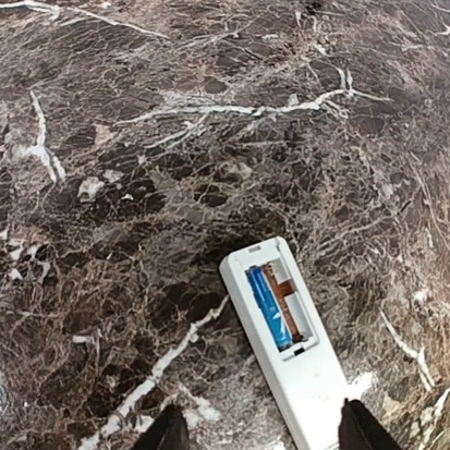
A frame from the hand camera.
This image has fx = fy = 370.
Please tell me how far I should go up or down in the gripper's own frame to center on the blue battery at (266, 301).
Down by 2.5 cm.
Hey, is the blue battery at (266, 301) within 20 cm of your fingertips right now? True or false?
True.
